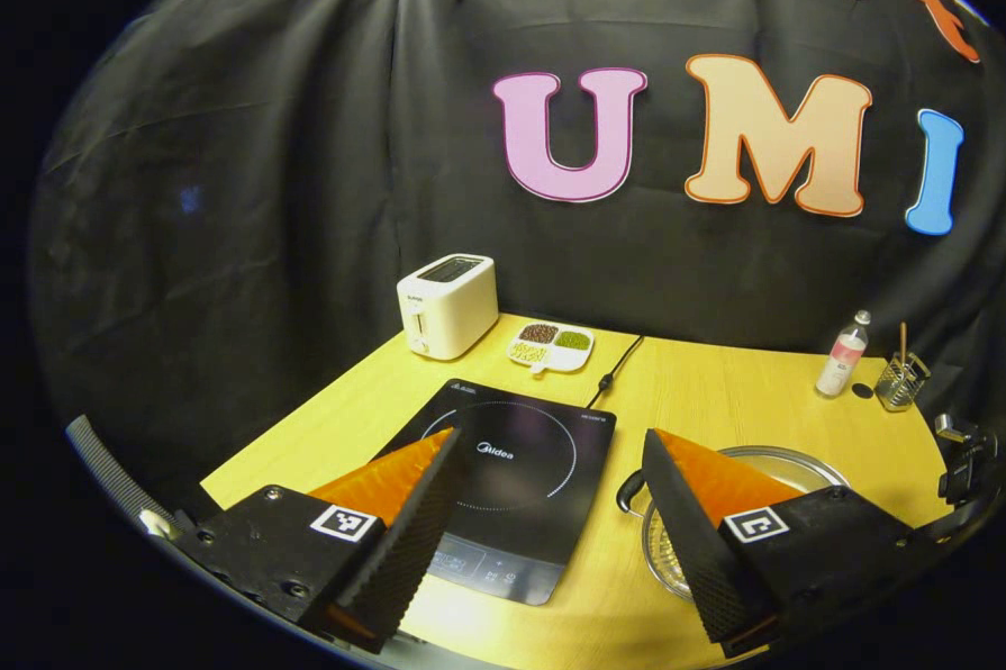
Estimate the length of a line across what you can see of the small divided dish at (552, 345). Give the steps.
Actual size ~ 15.9 cm
Edge pixels: (507, 347), (591, 347)
Size in the image = 591 - 507 = 84 px
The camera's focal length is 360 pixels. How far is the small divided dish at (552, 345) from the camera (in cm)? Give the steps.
Depth = focal length * actual size / size in the image = 360 * 15.9 / 84 = 68.1 cm
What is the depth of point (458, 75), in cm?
62.1
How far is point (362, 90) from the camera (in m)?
0.613
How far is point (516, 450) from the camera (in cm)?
38.0
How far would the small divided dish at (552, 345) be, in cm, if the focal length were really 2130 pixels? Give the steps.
Depth = focal length * actual size / size in the image = 2130 * 15.9 / 84 = 403.2 cm
